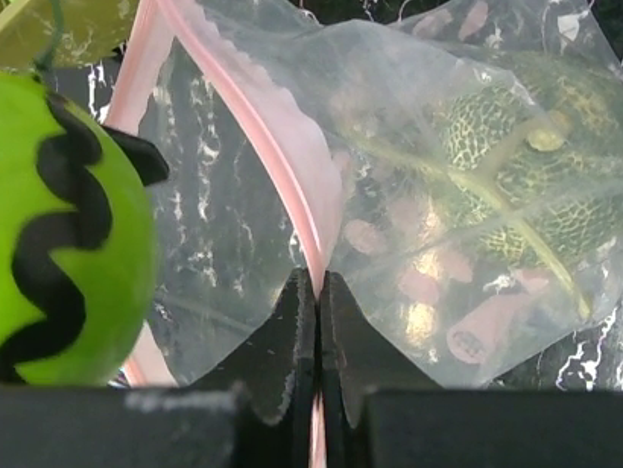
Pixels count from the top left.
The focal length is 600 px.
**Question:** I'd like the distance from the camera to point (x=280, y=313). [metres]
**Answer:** 0.113 metres

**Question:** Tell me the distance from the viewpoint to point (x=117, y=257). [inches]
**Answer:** 5.0 inches

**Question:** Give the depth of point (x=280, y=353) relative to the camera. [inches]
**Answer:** 3.7 inches

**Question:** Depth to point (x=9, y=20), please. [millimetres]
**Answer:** 397 millimetres

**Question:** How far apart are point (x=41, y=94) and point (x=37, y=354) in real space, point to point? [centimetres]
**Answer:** 5.6 centimetres

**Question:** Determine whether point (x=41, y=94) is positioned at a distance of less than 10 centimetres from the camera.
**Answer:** nope

